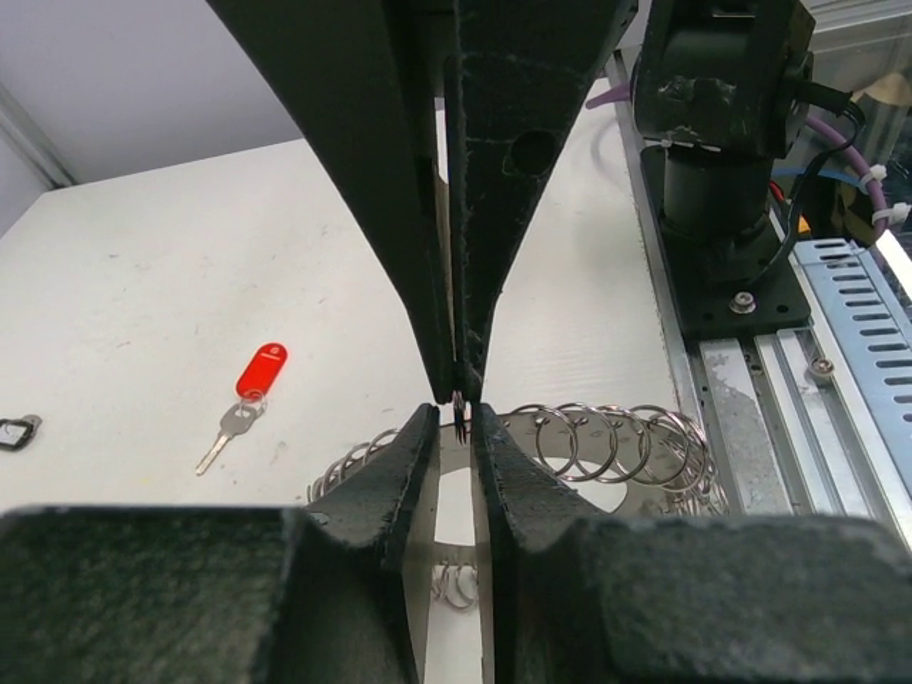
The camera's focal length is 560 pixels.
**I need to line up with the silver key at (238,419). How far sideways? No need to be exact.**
Estimate: 15 centimetres left.

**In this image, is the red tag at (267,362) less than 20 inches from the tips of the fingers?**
yes

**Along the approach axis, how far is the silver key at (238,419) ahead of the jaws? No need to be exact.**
About 12 centimetres, forward only.

